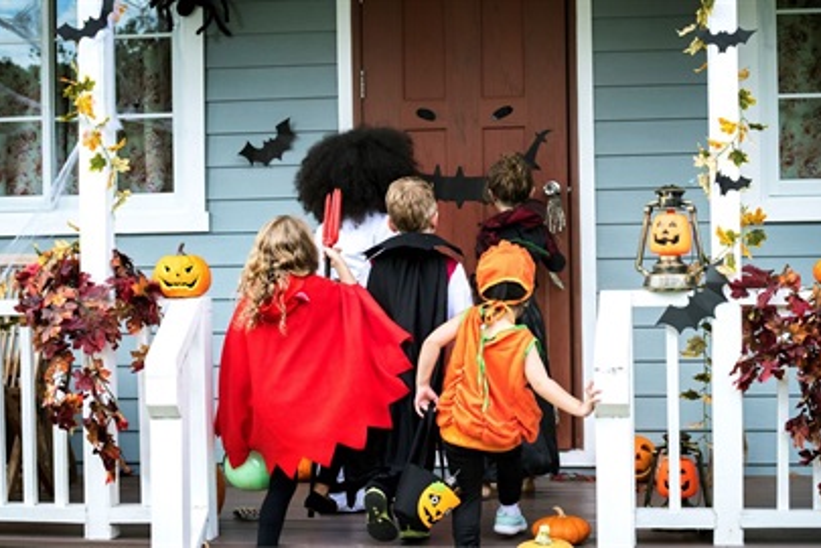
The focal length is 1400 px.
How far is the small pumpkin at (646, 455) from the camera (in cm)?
644.7
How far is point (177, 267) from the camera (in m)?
5.734
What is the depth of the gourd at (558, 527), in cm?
547.3
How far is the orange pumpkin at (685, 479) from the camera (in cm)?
584.8
